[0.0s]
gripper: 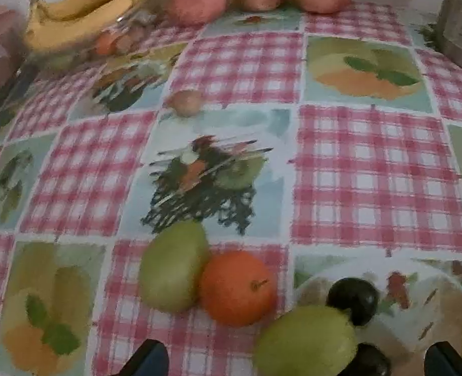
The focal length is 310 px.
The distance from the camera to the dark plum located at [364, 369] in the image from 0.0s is 4.8 inches.
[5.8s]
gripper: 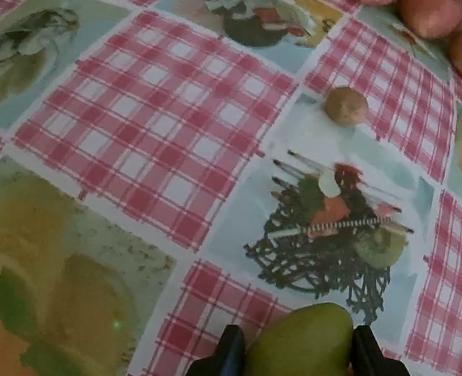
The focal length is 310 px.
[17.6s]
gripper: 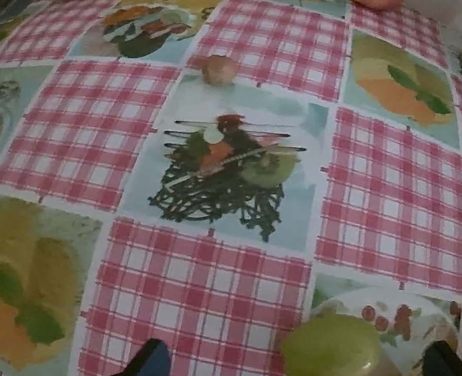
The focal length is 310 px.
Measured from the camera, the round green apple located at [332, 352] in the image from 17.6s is 4.8 inches away.
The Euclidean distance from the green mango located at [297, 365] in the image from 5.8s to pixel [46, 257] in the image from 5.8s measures 4.6 inches.
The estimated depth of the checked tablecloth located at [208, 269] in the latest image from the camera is 6.8 inches.
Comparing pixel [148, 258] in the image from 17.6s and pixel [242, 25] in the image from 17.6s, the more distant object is pixel [242, 25] in the image from 17.6s.
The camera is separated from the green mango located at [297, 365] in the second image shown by 3.6 inches.
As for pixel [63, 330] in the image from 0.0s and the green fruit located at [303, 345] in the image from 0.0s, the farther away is pixel [63, 330] in the image from 0.0s.
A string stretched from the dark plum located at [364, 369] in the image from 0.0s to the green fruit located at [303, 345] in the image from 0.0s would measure 1.5 inches.
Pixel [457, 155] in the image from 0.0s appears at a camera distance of 7.8 inches.
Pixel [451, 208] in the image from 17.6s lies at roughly 7.6 inches from the camera.
